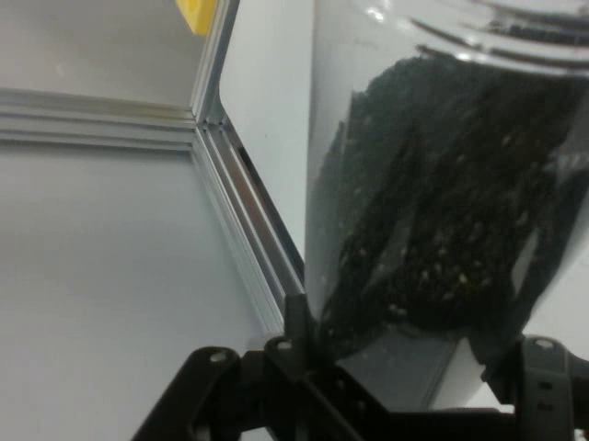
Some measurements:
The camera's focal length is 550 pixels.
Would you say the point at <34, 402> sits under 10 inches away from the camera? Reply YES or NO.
NO

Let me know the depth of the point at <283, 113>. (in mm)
596 millimetres

